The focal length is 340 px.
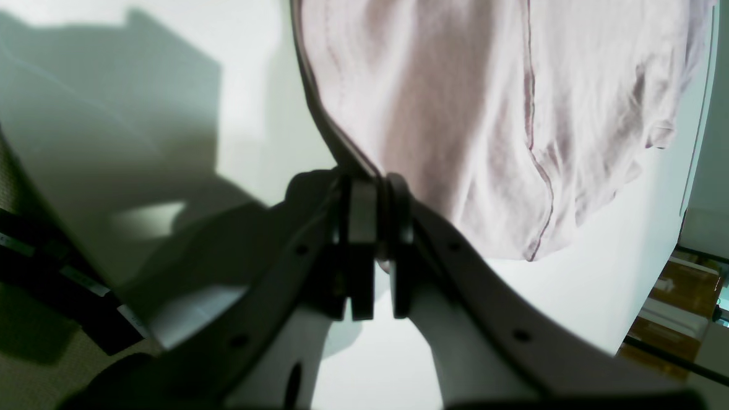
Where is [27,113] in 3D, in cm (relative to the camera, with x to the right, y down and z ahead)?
(-7.9, -2.2, 8.1)

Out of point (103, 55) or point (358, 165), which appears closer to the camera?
point (103, 55)

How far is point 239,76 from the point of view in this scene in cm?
10.3

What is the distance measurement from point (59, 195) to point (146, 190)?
0.020 meters

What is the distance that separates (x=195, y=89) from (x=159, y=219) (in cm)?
4.3

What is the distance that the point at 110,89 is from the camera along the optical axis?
88 mm

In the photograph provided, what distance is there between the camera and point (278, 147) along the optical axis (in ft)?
0.376

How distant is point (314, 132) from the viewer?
11.4 centimetres

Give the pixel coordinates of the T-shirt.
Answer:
(474, 104)

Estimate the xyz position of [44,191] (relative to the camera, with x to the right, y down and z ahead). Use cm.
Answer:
(-8.4, -0.4, 9.1)

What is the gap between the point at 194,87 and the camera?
0.097 meters

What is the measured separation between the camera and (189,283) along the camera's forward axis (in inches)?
4.43

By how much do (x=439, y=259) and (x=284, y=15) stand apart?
0.279 feet

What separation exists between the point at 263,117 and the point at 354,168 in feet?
0.112

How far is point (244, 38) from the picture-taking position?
0.099 m

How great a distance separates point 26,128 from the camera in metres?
0.083

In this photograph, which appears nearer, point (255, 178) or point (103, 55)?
point (103, 55)
